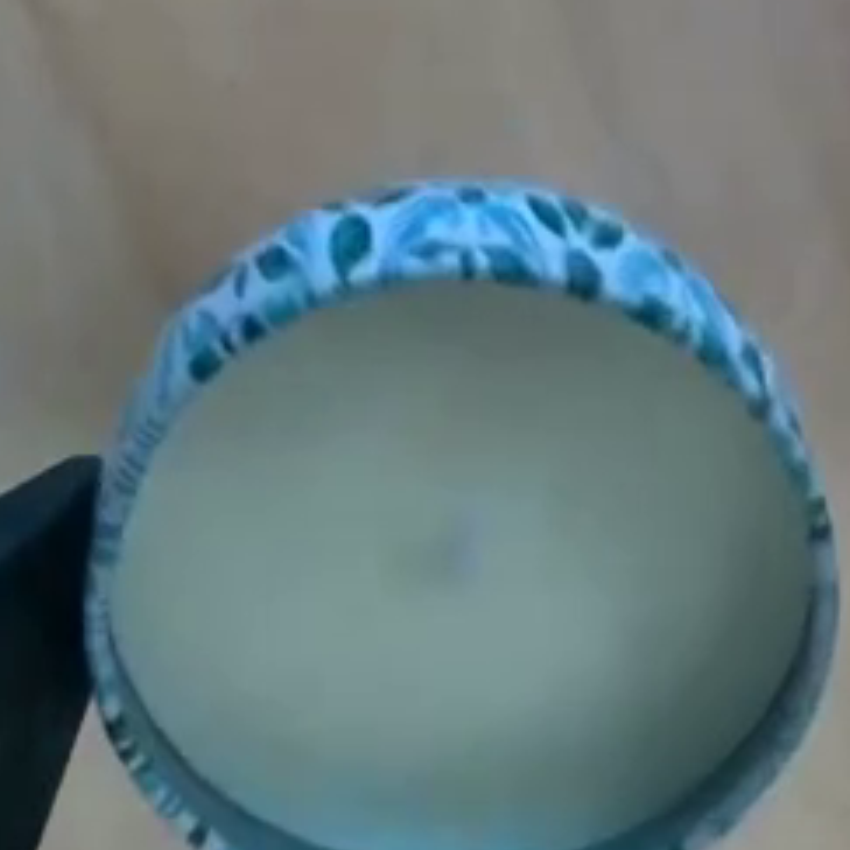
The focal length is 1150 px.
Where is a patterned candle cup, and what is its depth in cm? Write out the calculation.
Position in the image: (459, 613)
Edge pixels: (92, 557), (830, 557)
Size in the image = 830 - 92 = 738 px
True size ~ 6.3 cm
Distance from the camera = focal length * true size / size in the image = 1150 * 6.3 / 738 = 9.8 cm
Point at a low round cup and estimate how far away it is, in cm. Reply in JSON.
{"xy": [428, 229], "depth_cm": 8.7}
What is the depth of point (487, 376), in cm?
9.6
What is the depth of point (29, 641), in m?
0.086
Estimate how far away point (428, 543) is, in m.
0.103
